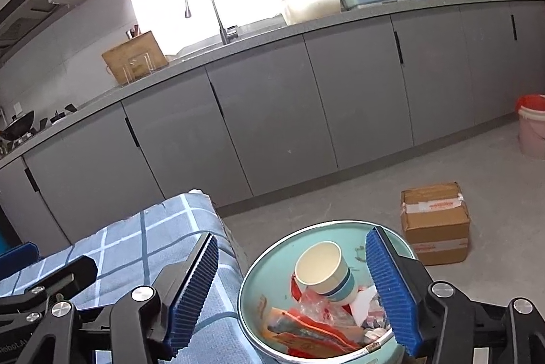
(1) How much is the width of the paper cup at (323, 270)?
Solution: 0.060 m.
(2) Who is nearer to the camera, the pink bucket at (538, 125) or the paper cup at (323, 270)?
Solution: The paper cup.
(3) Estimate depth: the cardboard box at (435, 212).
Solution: 0.804 m.
